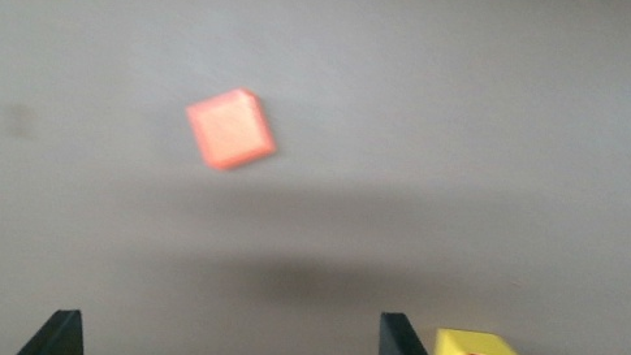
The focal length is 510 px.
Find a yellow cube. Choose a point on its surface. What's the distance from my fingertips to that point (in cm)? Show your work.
Where the fingertips would meet: at (232, 323), depth ≈ 16.4 cm
Yellow cube: at (456, 345), depth ≈ 40.6 cm
Ahead = object depth − fingertip depth = 40.6 − 16.4 = 24.2 cm
Right of the fingertips ≈ 16.6 cm
Down from the fingertips ≈ 11.0 cm
Distance = √(ahead² + right² + down²) = √(24.2² + 16.6² + 11.0²) = 31.3 cm
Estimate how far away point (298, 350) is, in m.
0.438
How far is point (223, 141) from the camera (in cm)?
38.8
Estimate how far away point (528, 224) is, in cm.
43.0
